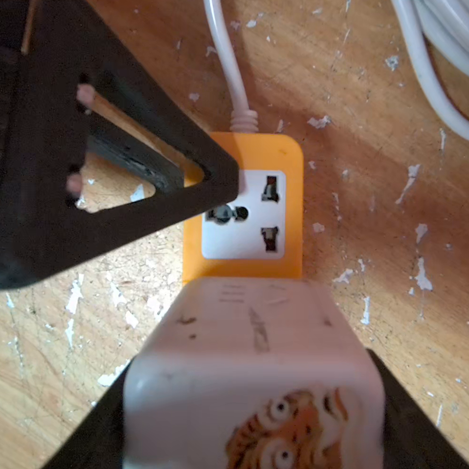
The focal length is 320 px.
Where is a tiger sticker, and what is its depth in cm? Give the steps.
Location: (296, 439)
Edge pixels: (233, 432), (354, 432)
Span in pixels = 354 - 233 = 121 px
Real span ≈ 2.5 cm
Distance = focal length × real span / span in pixels = 320 × 2.5 / 121 = 6.6 cm
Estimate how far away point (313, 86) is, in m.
0.159
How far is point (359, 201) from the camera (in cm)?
16.1
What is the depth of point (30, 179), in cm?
6.4
